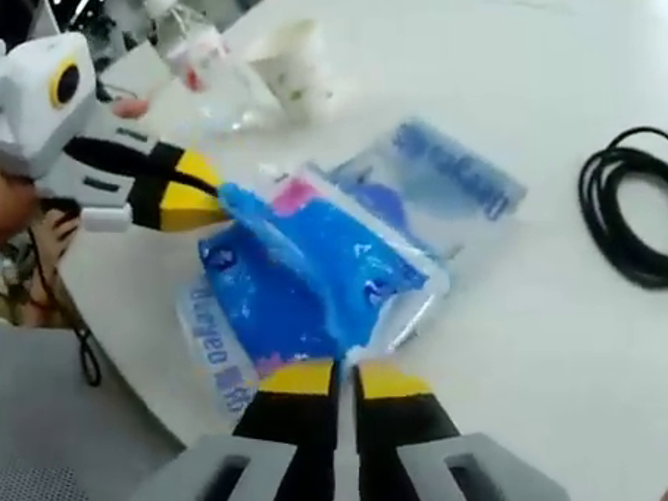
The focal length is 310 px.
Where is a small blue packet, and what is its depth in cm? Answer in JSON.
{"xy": [303, 279], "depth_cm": 14.6}
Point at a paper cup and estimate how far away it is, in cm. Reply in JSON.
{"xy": [287, 58], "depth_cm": 21.6}
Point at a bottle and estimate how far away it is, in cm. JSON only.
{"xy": [190, 43], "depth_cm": 23.5}
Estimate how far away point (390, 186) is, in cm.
19.5
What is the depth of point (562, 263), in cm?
14.2
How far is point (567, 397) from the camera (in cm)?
10.7
